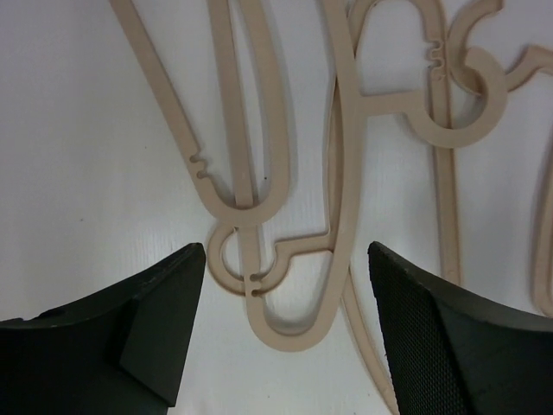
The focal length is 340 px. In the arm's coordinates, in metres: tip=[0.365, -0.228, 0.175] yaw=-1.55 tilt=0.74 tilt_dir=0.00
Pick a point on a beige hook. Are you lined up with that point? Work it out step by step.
Beige hook: pixel (254, 215)
Going straight down, the gripper lands at: (282, 208)
Gap right in the picture: about -0.025 m
Gap up in the picture: about -0.006 m
Picture right, in the arm's axes = (cos(yaw), sin(yaw)) = (cos(-1.55), sin(-1.55)) = (0.021, -1.000)
Picture up, in the arm's axes = (-sin(yaw), cos(yaw)) = (1.000, 0.021)
Move = gap right * picture right + gap up * picture up = -0.025 * (0.021, -1.000) + (-0.006) * (1.000, 0.021) = (-0.007, 0.025) m
New position = tip + move = (0.365, -0.228) + (-0.007, 0.025) = (0.358, -0.203) m
Length of the move = sqrt((-0.007)^2 + 0.025^2) = 0.026 m
Lined up (within 0.02 m)? 0.026 >= 0.02, so no
